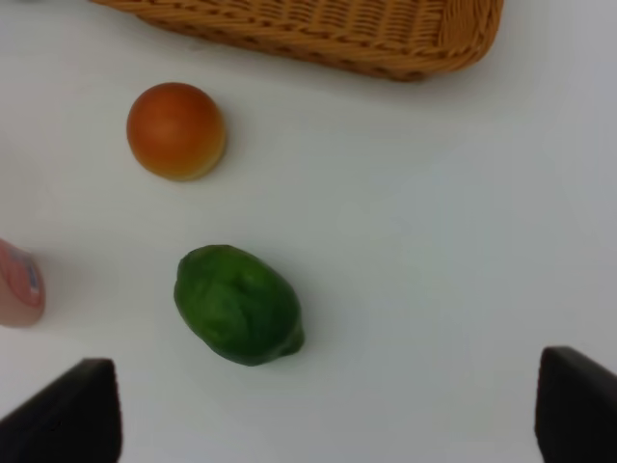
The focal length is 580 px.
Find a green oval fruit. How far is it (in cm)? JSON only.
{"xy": [234, 301], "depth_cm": 32.1}
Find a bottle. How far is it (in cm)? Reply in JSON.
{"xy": [22, 289], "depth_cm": 36.1}
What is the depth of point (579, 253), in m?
0.384
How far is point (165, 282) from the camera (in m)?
0.389
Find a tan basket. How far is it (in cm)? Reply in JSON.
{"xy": [268, 26], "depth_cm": 37.9}
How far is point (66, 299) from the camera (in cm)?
38.8
